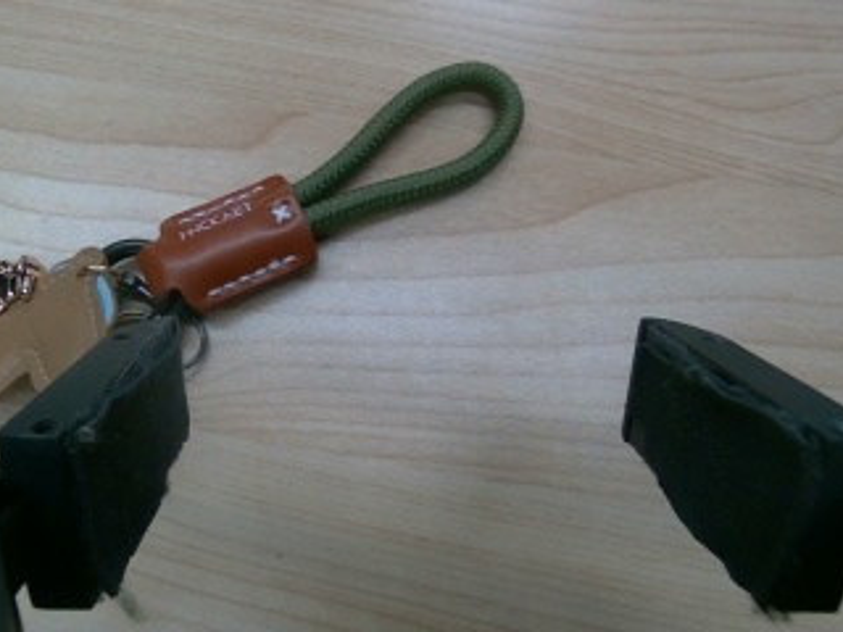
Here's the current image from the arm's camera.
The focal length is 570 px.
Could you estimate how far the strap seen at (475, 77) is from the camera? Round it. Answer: About 15 centimeters.
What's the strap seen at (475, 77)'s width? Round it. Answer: About 3 centimeters.
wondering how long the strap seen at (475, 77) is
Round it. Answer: About 6 centimeters.
